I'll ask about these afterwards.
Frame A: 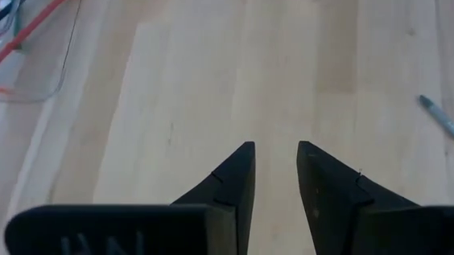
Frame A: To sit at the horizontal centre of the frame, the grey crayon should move left.
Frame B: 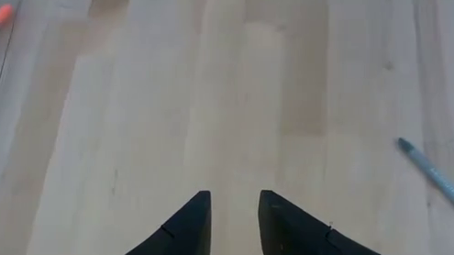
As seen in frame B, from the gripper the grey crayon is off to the right.
